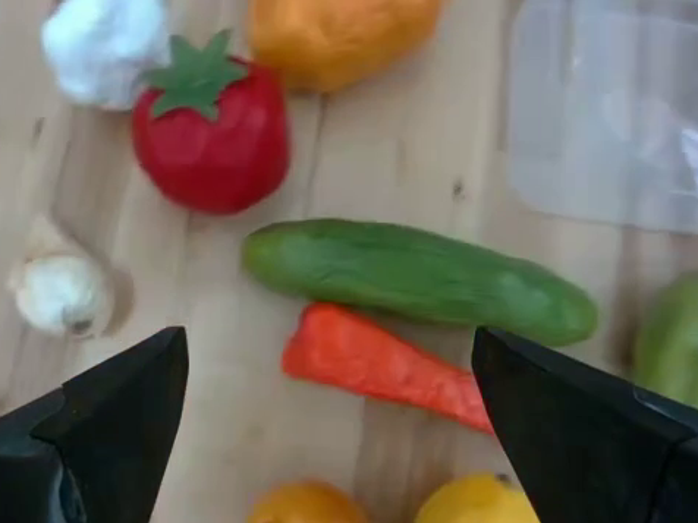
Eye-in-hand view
To reach the small garlic bulb, the green cucumber would have to move horizontally in the image, toward the left.
Moving the red tomato located at [213, 125] over to the orange carrot requires a horizontal shift in the frame to the right.
For the larger white garlic to get to the red tomato located at [213, 125], it must be dragged across the image to the right.
Vertical direction of the orange carrot from the larger white garlic in the frame: down
